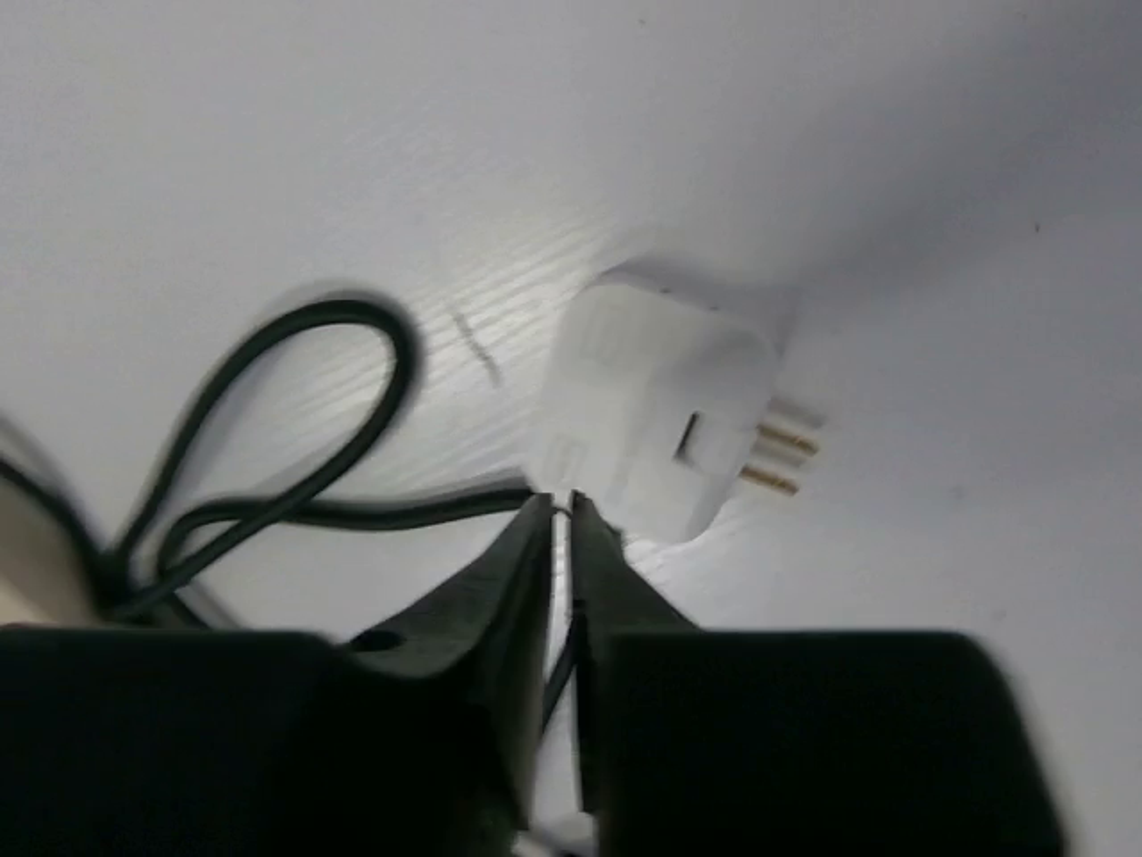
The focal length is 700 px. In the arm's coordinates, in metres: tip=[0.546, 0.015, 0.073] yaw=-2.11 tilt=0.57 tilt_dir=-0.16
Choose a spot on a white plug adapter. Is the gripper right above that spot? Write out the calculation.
White plug adapter: pixel (655, 393)
Going straight down, the gripper lands at: (603, 441)
Gap right in the image ≈ 0.015 m
Gap up in the image ≈ 0.015 m
Image right, in the arm's axes = (cos(yaw), sin(yaw)) = (cos(-2.11), sin(-2.11)) = (-0.513, -0.858)
Image up, in the arm's axes = (-sin(yaw), cos(yaw)) = (0.858, -0.513)
Move = gap right × image right + gap up × image up = 0.015 × (-0.513, -0.858) + 0.015 × (0.858, -0.513) = (0.005, -0.021) m
New position = tip + move = (0.546, 0.015) + (0.005, -0.021) = (0.551, -0.006) m
Length of the move = √(0.005² + (-0.021)²) = 0.022 m
Lined up (within 0.02 m)? 0.022 ≥ 0.02, so no
